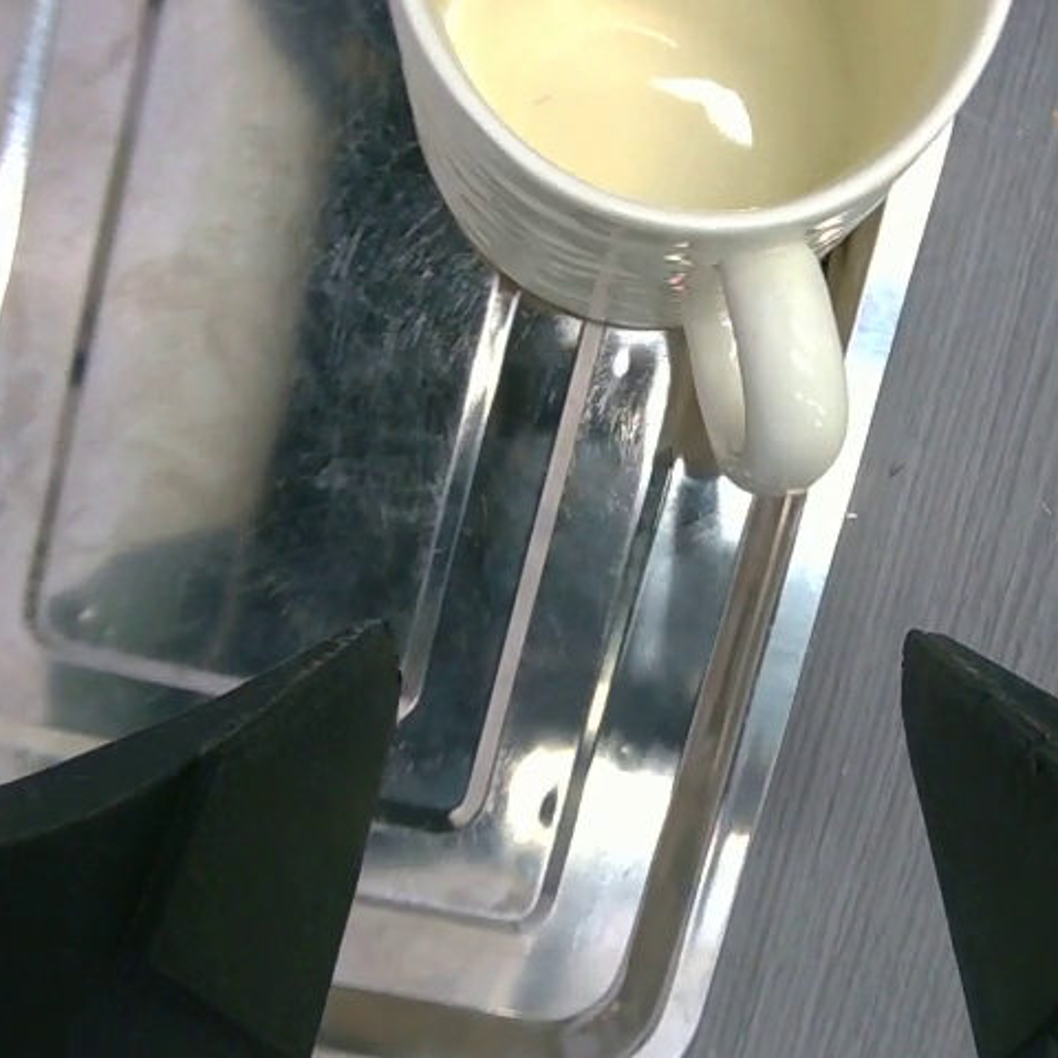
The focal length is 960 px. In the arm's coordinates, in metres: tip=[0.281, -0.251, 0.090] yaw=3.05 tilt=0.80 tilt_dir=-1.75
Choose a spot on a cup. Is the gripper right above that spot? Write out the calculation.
Cup: at (673, 142)
Where the gripper would land: (625, 585)
Error right in the picture ≈ 0.012 m
Error up in the picture ≈ 0.101 m
Picture right, in the arm's axes = (cos(yaw), sin(yaw)) = (cos(3.05), sin(3.05)) = (-0.996, 0.091)
Picture up, in the arm's axes = (-sin(yaw), cos(yaw)) = (-0.091, -0.996)
Move = error right × picture right + error up × picture up = 0.012 × (-0.996, 0.091) + 0.101 × (-0.091, -0.996) = (-0.021, -0.100) m
New position = tip + move = (0.281, -0.251) + (-0.021, -0.100) = (0.260, -0.351) m
Distance to move = √((-0.021)² + (-0.100)²) = 0.102 m
Lined up (within 0.02 m)? 0.102 ≥ 0.02, so no
